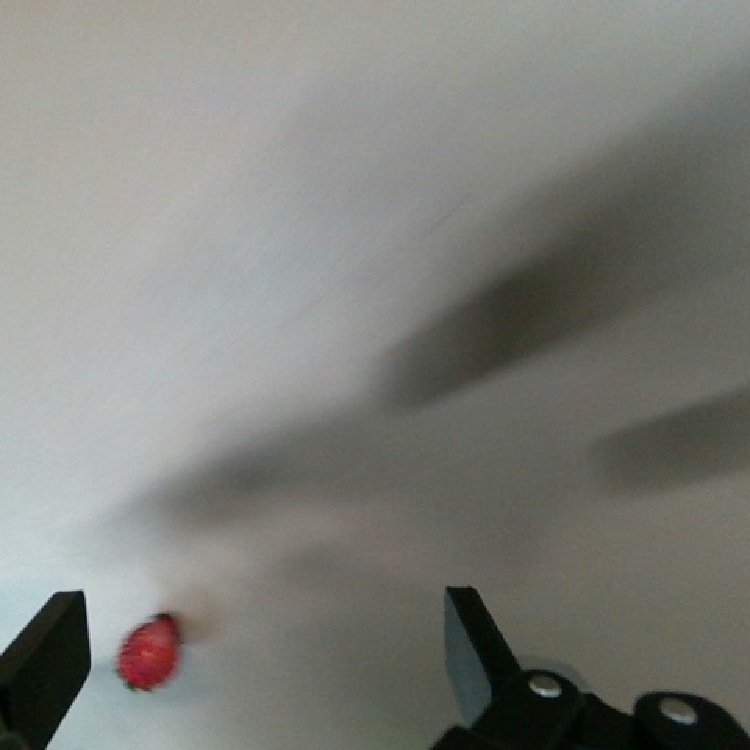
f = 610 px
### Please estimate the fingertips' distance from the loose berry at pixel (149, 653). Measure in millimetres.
Close to 179 millimetres.

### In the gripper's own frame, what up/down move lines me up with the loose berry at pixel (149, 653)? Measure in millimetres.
Move the gripper 97 millimetres down.

